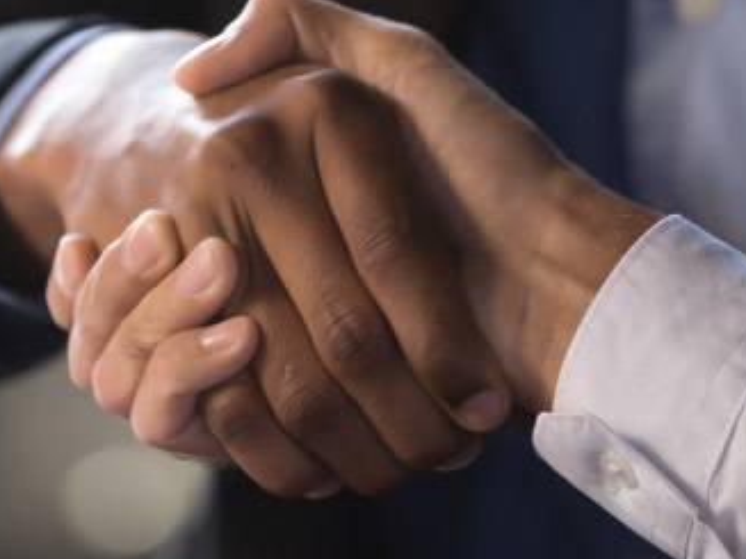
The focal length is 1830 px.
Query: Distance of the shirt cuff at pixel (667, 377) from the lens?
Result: 48.8 centimeters, roughly.
